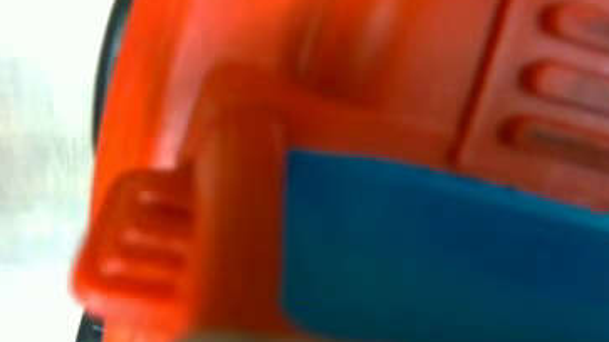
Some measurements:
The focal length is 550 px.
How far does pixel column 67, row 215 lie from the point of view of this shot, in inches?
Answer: 9 in or so.
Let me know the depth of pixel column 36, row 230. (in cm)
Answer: 23 cm, roughly.
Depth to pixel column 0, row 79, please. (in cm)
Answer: 22 cm, roughly.
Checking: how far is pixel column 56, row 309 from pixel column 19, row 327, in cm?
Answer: Approximately 2 cm.
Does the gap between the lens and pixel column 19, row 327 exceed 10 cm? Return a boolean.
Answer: True
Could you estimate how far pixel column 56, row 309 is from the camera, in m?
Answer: I'd say 0.24 m.
